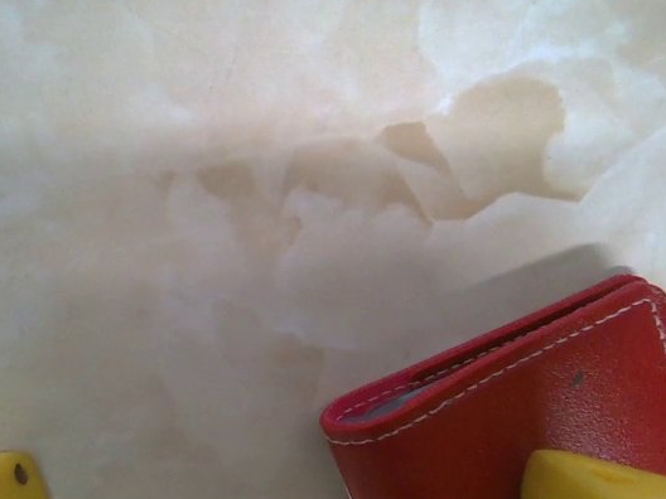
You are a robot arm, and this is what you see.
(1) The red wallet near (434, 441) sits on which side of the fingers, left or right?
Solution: right
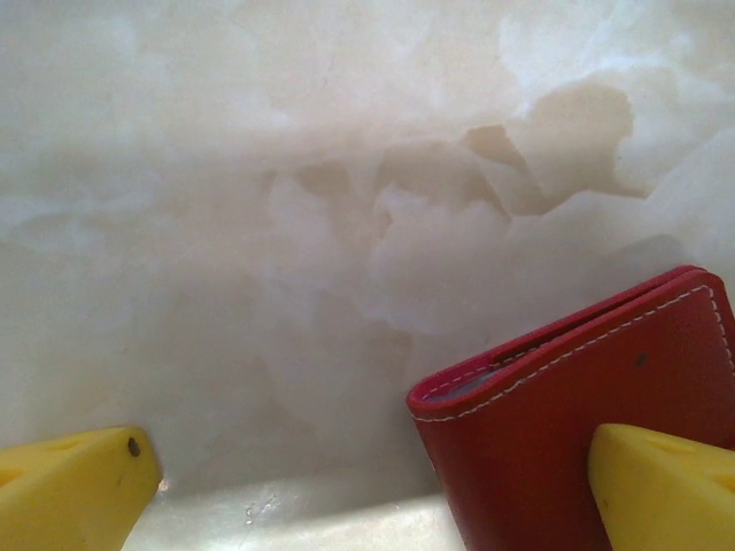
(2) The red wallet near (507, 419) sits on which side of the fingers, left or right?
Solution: right
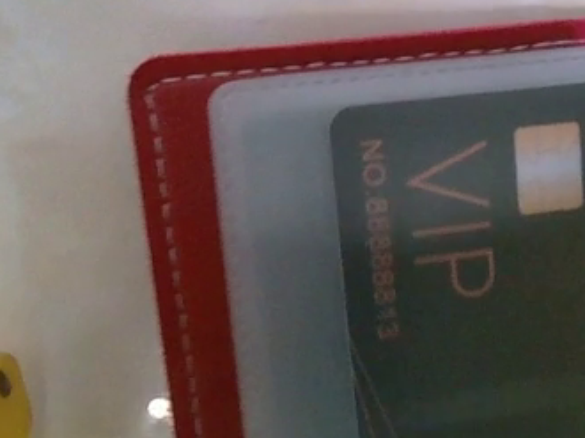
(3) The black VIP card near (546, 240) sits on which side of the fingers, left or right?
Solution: right
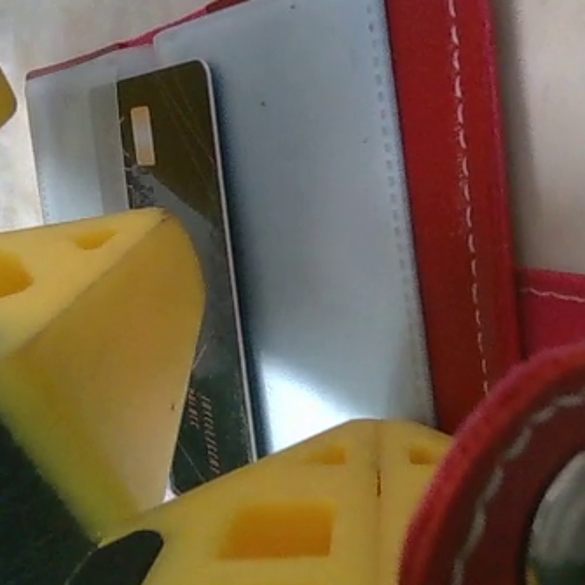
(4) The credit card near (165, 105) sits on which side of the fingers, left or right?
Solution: left
